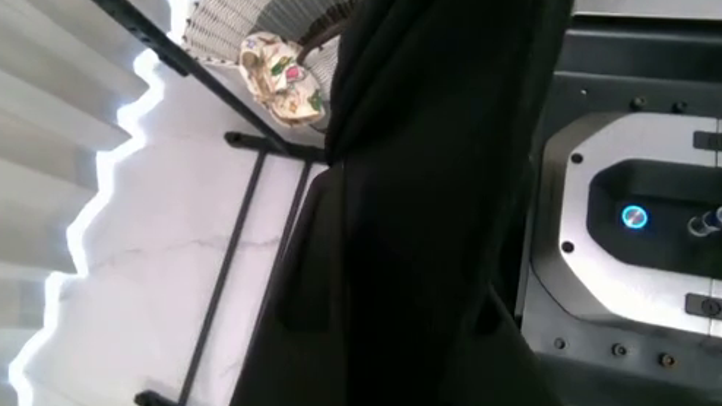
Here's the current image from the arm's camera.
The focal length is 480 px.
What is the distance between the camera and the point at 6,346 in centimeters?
122.1 cm
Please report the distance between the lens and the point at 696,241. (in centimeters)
31.7 cm
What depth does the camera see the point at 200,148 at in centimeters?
133.3 cm
